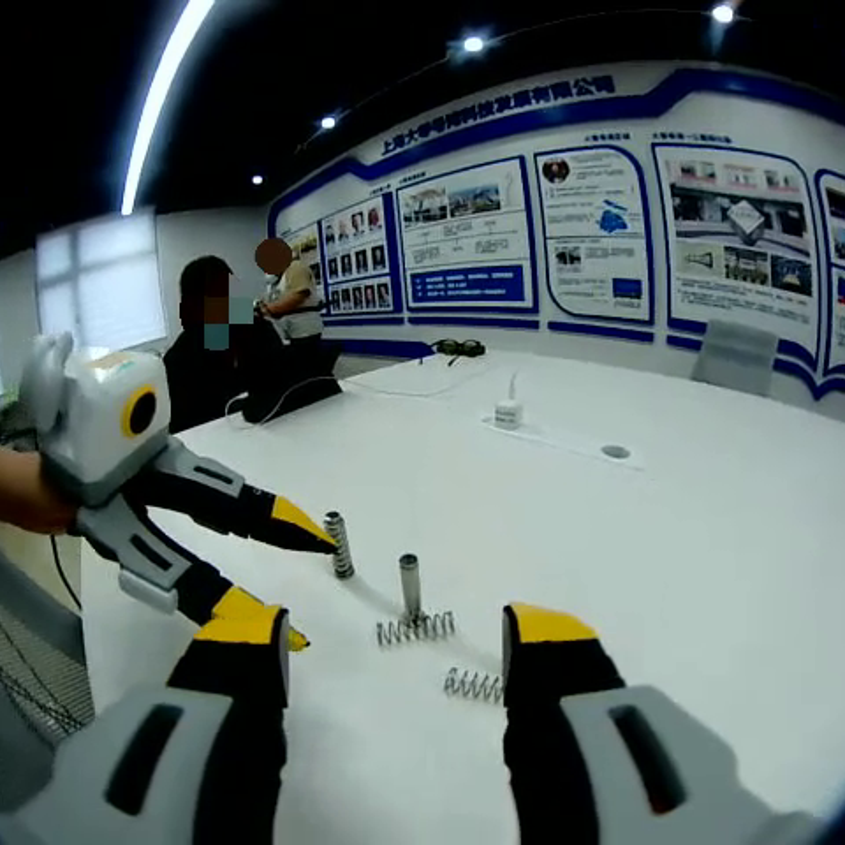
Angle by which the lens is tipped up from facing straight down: 70°
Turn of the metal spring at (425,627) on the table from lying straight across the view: 9°
